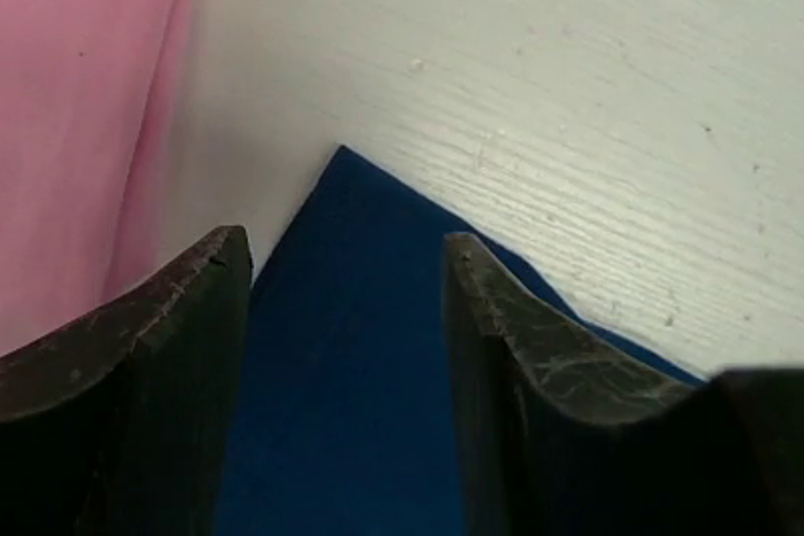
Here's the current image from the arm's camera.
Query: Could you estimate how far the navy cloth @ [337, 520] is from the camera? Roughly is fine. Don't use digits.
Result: Twenty-four centimetres.
